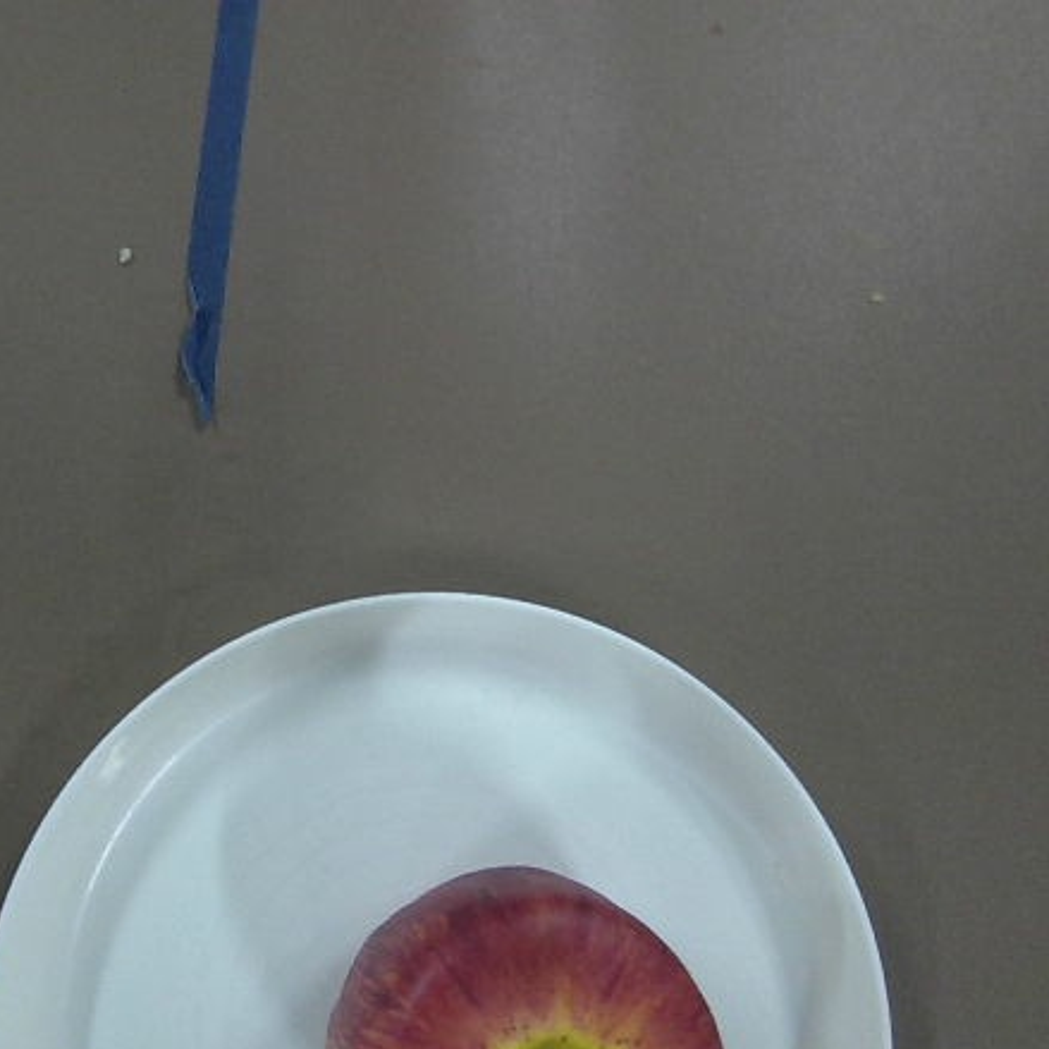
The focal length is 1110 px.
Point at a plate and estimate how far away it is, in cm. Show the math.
Location: (366, 751)
Opposite edges: (17, 870), (849, 870)
Apparent size = 849 − 17 = 832 px
True size ≈ 17.3 cm
Depth = focal length × true size ÷ apparent size = 1110 × 17.3 ÷ 832 = 23.1 cm
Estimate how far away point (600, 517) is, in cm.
26.0
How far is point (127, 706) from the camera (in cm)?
25.4
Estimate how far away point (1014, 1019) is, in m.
0.247
